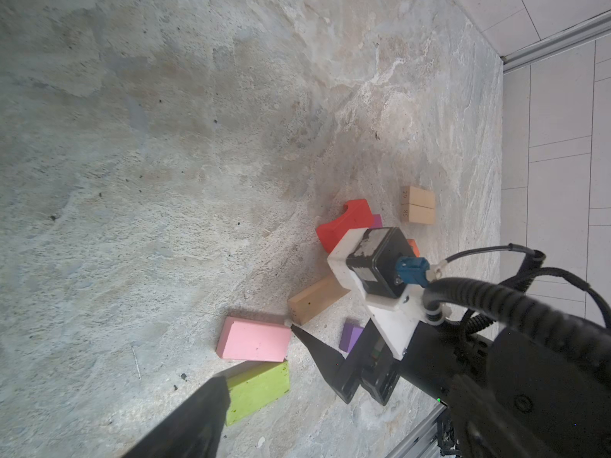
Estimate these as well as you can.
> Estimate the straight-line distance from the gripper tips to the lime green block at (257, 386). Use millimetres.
167
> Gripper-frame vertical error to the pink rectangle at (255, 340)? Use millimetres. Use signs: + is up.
-85
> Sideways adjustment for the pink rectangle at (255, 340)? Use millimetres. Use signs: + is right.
-71
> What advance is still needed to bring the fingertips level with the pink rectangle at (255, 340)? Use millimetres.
105
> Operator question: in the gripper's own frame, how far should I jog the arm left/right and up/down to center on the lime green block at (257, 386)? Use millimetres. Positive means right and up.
[-70, -121]
